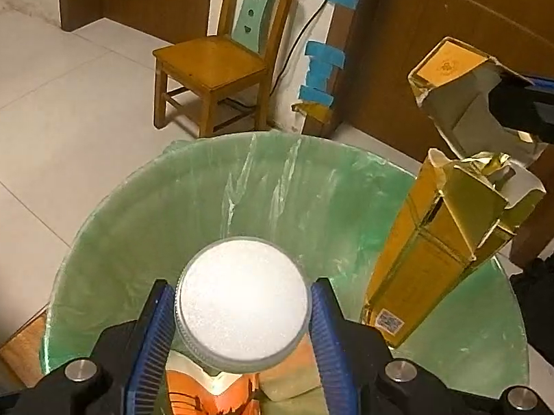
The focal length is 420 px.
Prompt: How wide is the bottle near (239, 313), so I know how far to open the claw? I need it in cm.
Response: 4 centimetres

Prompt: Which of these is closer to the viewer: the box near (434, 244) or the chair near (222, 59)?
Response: The box

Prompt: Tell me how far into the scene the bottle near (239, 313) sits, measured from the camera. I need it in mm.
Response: 107 millimetres

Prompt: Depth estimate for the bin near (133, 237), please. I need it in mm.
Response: 212 millimetres

